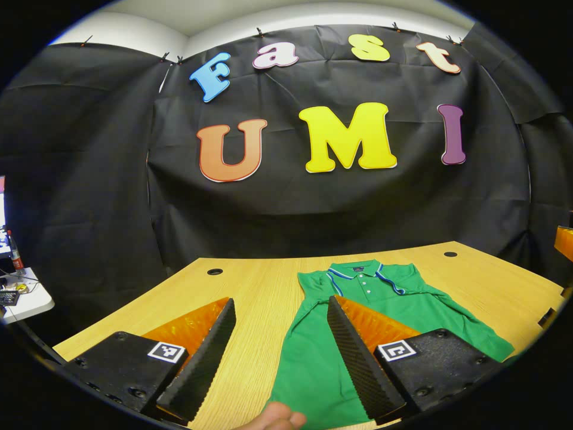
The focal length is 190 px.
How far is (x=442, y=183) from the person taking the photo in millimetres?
562

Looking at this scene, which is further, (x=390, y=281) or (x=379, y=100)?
(x=379, y=100)

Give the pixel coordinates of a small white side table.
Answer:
(27, 298)

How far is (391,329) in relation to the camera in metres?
0.078

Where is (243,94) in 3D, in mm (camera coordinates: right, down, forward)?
(-176, -574, 638)

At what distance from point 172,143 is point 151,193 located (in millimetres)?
255

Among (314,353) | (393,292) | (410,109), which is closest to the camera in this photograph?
(314,353)

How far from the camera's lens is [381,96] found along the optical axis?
0.540 metres

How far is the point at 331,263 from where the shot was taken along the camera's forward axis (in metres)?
0.572

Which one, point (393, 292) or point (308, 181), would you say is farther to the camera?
point (308, 181)

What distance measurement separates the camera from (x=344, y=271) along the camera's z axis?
0.491 meters

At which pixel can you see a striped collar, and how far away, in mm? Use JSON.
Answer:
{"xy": [364, 269], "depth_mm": 487}

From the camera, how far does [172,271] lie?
71.0 centimetres

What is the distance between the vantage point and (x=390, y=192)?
606 millimetres

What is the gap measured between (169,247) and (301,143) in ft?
2.338

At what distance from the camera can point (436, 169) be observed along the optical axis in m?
0.554

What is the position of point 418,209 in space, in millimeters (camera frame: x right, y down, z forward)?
(503, -27, 602)

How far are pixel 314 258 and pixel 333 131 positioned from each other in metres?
0.512

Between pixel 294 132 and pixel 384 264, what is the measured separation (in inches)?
23.43
